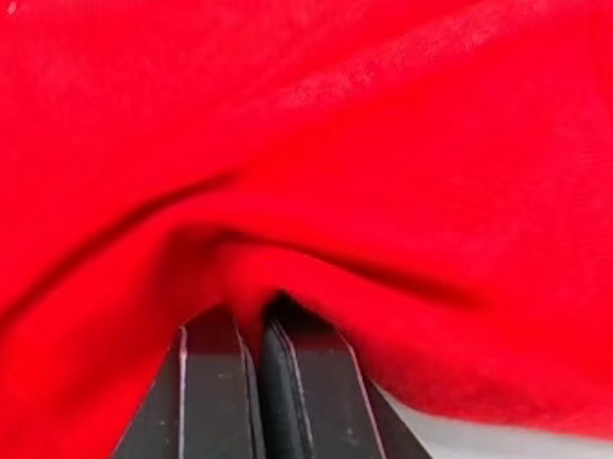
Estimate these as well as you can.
Q: What distance separates the surface at (157, 2) from the camera?
A: approximately 11.3 cm
Q: the depth at the surface at (482, 407)?
A: approximately 8.8 cm
Q: Please compute the straight-line distance between the surface at (17, 423) and the surface at (482, 407).
A: approximately 6.2 cm
Q: Camera-to-surface at (73, 225) range?
A: approximately 10.1 cm
Q: Can you tell how far the surface at (17, 423) is from the camera?
A: approximately 9.4 cm
Q: Distance of the surface at (608, 101) from the lens?
A: approximately 9.7 cm
